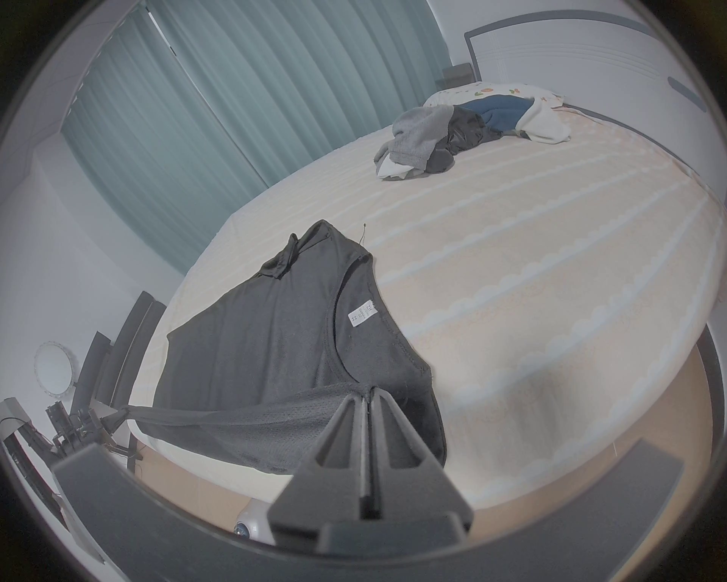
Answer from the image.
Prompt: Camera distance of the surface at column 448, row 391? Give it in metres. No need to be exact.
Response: Around 0.14 m

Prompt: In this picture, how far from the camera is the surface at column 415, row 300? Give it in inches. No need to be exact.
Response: Around 8 in

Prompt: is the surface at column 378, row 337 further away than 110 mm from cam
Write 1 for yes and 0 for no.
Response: 1

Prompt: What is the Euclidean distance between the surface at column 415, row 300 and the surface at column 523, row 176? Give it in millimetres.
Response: Around 298 mm

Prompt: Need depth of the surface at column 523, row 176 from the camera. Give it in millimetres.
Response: Around 244 mm

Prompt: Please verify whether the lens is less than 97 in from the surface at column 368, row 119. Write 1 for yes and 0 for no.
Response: 1

